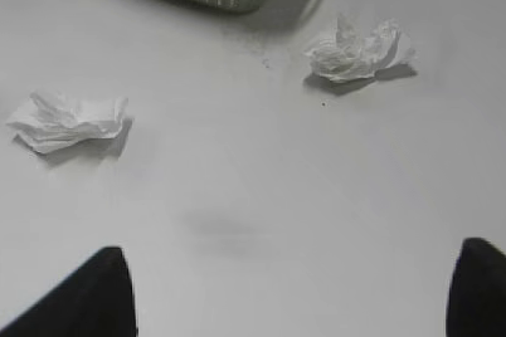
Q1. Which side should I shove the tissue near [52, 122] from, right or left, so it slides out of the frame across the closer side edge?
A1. right

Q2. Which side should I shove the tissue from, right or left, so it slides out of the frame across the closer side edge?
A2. right

